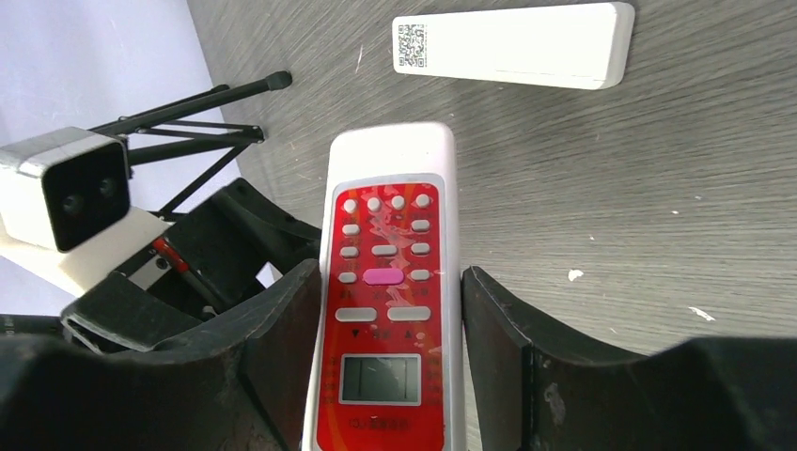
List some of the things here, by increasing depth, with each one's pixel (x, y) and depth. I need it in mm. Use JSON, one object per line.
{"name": "white camera", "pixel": [61, 189], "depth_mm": 161}
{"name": "white rectangular box", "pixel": [586, 46], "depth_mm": 177}
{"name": "black tripod", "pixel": [239, 137], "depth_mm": 520}

